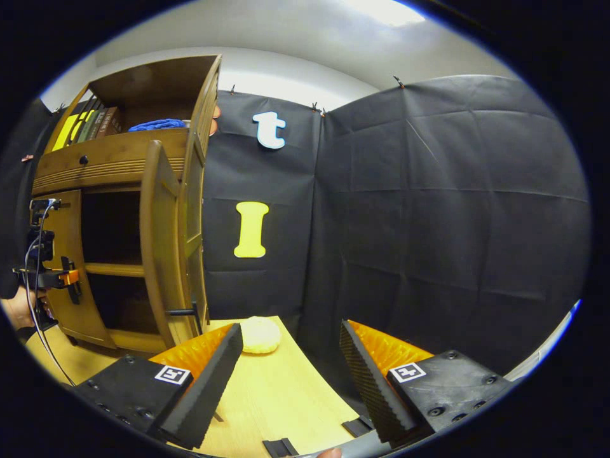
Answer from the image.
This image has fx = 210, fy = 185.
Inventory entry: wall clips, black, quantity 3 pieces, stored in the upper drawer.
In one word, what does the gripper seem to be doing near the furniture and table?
Reaching

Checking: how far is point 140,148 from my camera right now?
Around 32 cm.

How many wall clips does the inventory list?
3 pieces

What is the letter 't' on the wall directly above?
The letter 't' is above a yellow letter 'I'.

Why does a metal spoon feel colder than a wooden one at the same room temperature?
Metal conducts heat away from your hand faster than wood does.

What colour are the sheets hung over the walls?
Black

